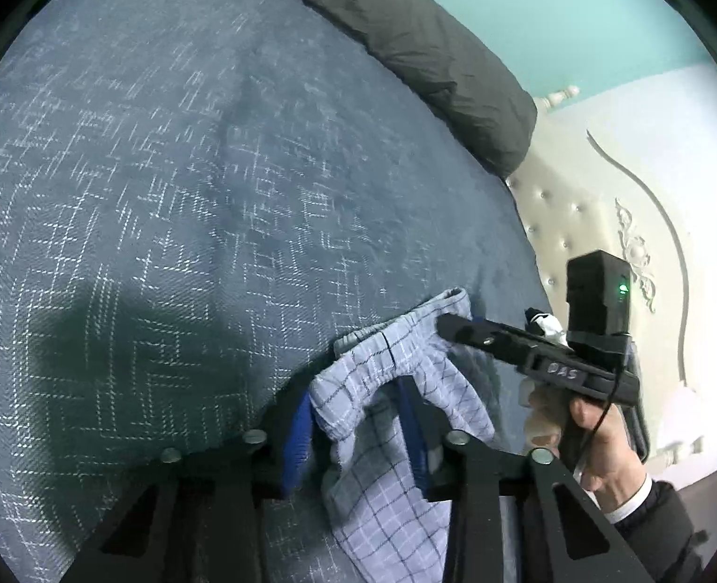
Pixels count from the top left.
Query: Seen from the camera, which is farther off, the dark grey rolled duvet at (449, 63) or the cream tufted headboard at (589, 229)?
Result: The cream tufted headboard
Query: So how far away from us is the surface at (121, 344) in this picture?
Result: Around 7.1 centimetres
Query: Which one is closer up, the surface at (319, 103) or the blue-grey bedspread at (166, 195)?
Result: The blue-grey bedspread at (166, 195)
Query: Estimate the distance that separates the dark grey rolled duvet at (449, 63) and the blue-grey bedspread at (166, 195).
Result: Around 67.3 centimetres
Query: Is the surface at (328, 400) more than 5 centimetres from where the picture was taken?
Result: Yep
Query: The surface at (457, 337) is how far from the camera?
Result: Around 20.5 centimetres
